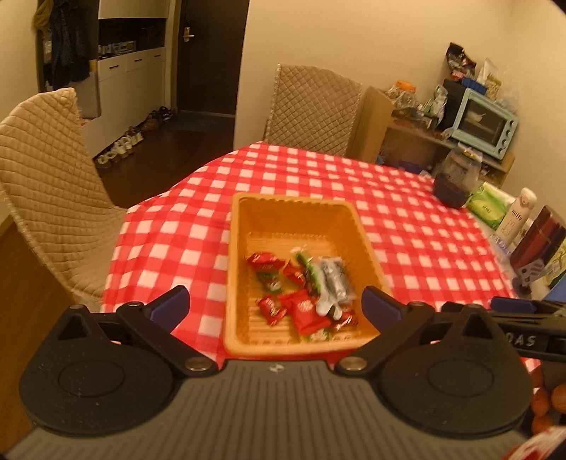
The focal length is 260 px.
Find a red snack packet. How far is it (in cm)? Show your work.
Position in the image: (270, 307)
Endpoints: (263, 297), (280, 320)
Span in the image = √((280 - 263)² + (320 - 297)²) = 29 px
Actual span ≈ 3.8 cm
Distance = focal length × actual span / span in the image = 260 × 3.8 / 29 = 34.1 cm
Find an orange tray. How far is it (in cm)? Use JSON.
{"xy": [274, 224], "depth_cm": 46.0}
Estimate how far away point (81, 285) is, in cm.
64.9
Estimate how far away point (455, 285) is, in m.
0.428
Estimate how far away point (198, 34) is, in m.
2.395
